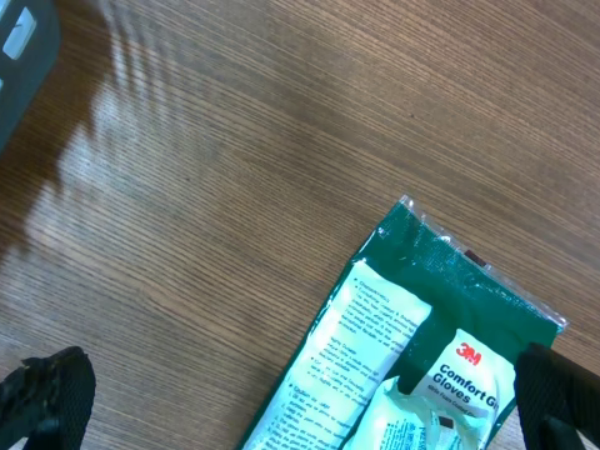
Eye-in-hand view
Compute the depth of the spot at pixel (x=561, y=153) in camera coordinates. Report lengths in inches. Roughly 10.5 inches from the viewpoint.
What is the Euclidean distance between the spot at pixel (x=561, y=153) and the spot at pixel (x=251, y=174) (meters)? approx 0.205 meters
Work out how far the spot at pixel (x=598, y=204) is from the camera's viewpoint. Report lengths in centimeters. About 26.8 centimeters from the camera.
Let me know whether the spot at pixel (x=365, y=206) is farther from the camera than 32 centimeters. no
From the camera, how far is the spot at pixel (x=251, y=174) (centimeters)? 23.7 centimeters.
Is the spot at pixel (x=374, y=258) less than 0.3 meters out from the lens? yes
